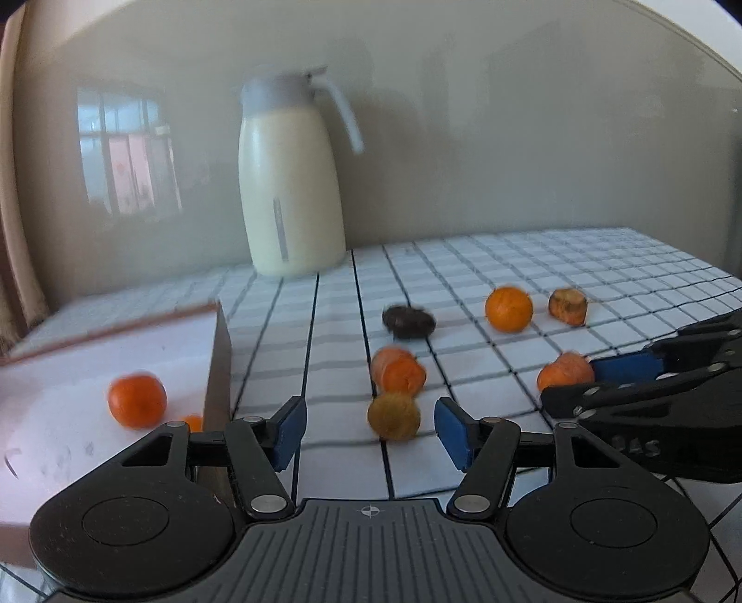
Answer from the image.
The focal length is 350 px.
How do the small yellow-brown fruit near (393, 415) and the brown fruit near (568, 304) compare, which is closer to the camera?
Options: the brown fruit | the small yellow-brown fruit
the small yellow-brown fruit
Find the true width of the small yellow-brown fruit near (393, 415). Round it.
3cm
